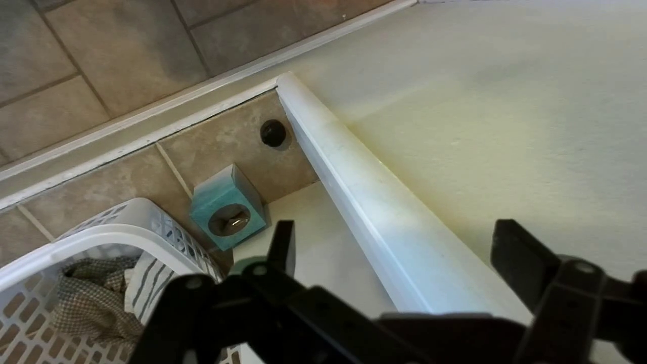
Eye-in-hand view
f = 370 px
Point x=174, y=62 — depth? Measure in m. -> 1.060 meters
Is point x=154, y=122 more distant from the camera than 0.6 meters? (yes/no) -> yes
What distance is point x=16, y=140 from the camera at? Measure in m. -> 1.048 meters
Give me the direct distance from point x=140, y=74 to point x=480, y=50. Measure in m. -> 0.911 meters
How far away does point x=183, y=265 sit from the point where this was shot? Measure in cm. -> 69.6 centimeters
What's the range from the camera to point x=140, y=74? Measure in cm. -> 105.3 centimeters
